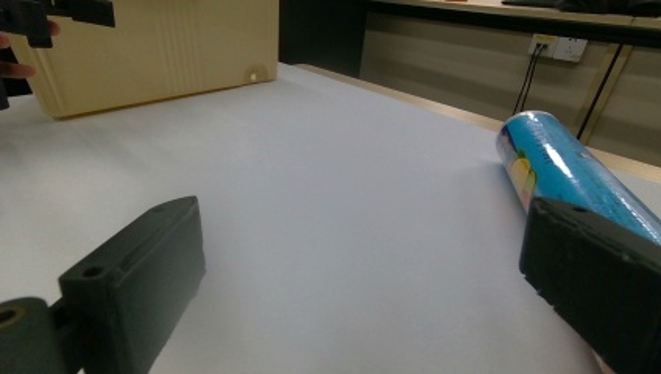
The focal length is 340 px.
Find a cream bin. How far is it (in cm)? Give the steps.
Pixel: (156, 50)
Opposite edges: (37, 68), (277, 25)
Span in the image = √((277 − 37)² + (68 − 25)²) = 244 px
True span ≈ 30.9 cm
Depth = focal length × true span ÷ span in the image = 340 × 30.9 ÷ 244 = 43.1 cm
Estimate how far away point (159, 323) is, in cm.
7.0
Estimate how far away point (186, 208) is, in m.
0.083
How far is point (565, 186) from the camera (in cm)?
22.4
